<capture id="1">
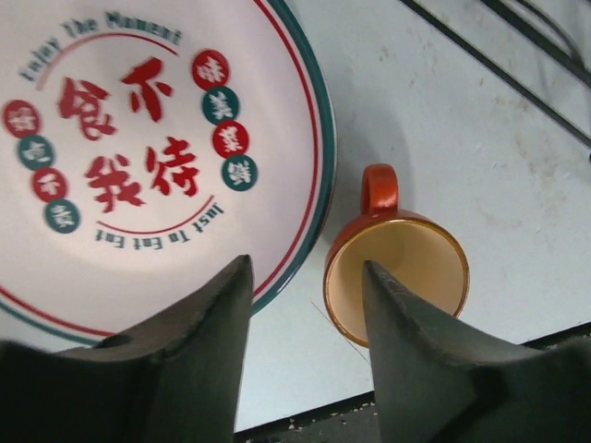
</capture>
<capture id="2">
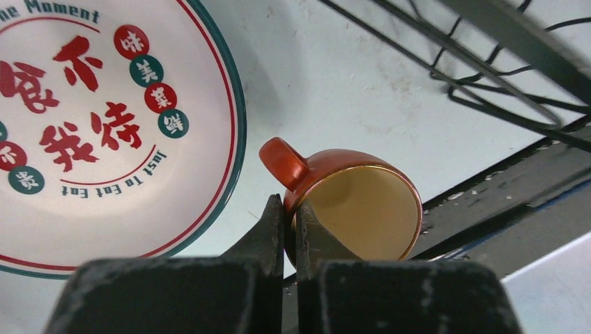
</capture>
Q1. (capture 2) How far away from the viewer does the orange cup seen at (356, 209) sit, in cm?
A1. 16.1

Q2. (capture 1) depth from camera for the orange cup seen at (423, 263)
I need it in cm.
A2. 16.9

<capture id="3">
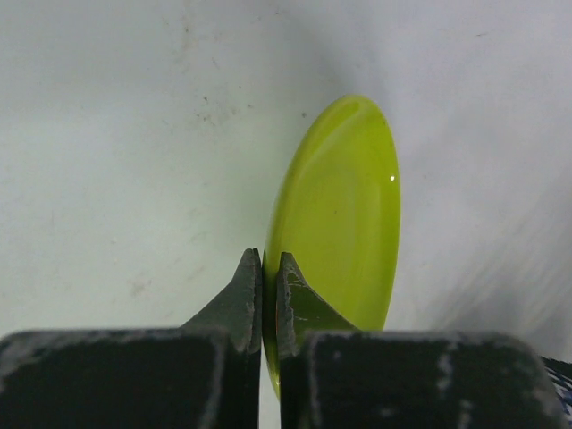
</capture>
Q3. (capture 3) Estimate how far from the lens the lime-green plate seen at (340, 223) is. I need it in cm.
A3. 20.7

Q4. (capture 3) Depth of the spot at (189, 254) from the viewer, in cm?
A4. 20.3

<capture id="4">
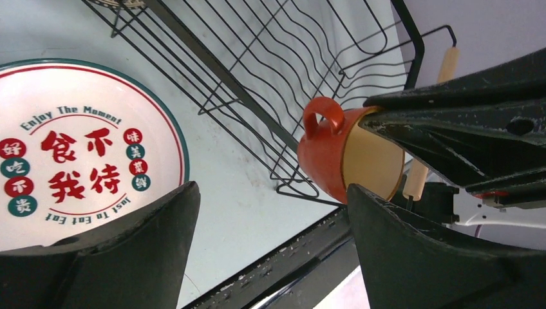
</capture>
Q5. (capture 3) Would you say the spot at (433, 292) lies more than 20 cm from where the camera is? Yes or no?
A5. Yes.

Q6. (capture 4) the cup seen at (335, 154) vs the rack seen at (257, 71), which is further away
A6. rack

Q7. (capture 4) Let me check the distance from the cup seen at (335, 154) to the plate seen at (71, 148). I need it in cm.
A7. 24.7

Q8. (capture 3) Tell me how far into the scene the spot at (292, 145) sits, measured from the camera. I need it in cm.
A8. 22.3

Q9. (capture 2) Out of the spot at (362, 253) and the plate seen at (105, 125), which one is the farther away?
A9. plate seen at (105, 125)

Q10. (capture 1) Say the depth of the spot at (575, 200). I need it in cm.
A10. 21.2

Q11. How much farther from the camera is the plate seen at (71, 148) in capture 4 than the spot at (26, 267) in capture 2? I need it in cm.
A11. 7.7

